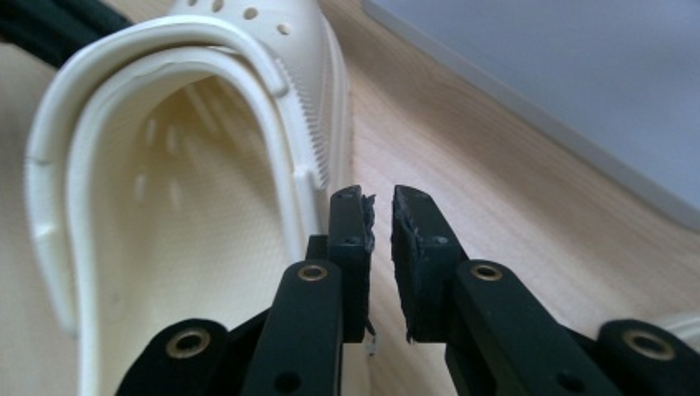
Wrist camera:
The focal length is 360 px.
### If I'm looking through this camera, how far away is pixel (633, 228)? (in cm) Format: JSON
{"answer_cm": 14.8}

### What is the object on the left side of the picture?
A cream-coloured clog

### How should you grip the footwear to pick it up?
Pinch one edge of its opening gently between your jaws and lift slowly.

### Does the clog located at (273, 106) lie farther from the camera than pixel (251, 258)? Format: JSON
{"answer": false}

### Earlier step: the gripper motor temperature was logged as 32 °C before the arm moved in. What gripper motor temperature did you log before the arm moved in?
32 °C

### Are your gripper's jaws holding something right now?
No, there's a gap between them.

